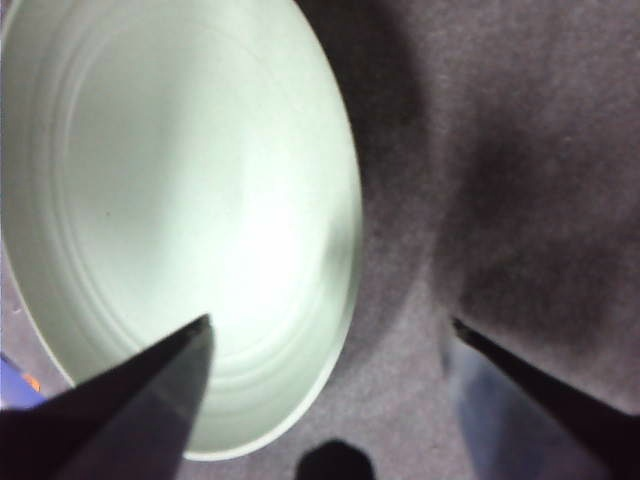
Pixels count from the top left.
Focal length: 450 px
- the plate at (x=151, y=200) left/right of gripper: Left.
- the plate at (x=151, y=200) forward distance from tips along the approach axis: 3 inches.
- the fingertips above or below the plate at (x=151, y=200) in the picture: Below.
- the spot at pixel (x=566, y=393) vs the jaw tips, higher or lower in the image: Lower.
